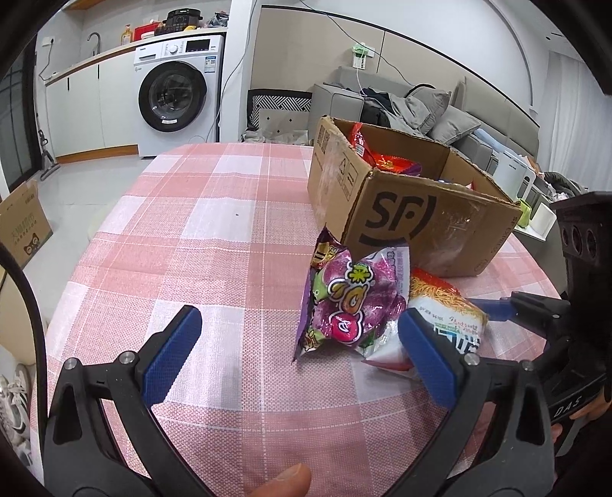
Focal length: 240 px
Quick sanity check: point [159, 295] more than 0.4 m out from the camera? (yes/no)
No.
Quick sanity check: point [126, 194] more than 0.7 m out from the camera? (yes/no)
No.
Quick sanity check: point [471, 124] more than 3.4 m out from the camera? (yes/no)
No.
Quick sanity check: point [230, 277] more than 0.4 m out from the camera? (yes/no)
No.
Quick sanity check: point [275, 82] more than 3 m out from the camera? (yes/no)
No.
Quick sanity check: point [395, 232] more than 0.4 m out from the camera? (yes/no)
No.
